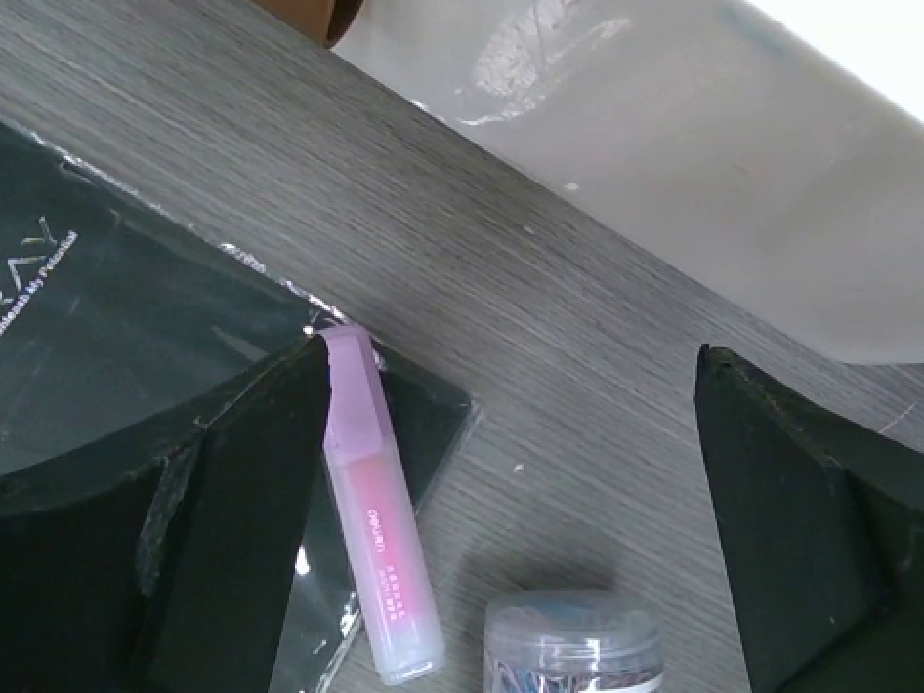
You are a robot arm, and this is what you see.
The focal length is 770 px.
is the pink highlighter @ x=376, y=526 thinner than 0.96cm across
No
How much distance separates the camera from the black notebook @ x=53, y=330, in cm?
Approximately 25.1cm
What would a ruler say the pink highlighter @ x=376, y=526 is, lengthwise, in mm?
Approximately 116mm
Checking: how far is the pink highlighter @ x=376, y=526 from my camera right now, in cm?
Approximately 25.1cm
